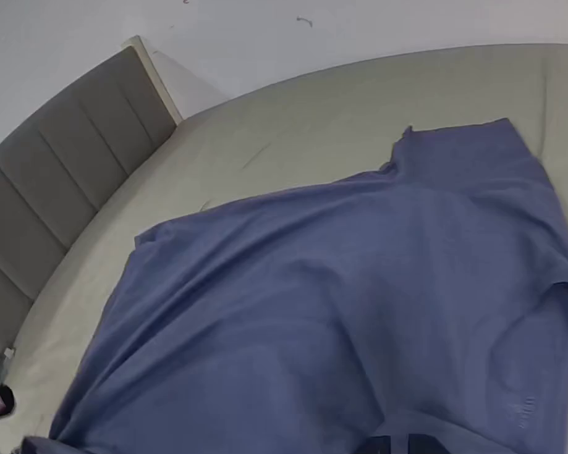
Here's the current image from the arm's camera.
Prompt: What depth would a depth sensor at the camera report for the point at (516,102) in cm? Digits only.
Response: 47.5

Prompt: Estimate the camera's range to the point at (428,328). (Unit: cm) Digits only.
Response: 23.5

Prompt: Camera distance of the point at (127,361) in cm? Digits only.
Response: 36.7

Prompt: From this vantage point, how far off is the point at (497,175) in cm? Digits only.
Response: 34.4

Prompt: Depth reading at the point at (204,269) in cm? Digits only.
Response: 41.6

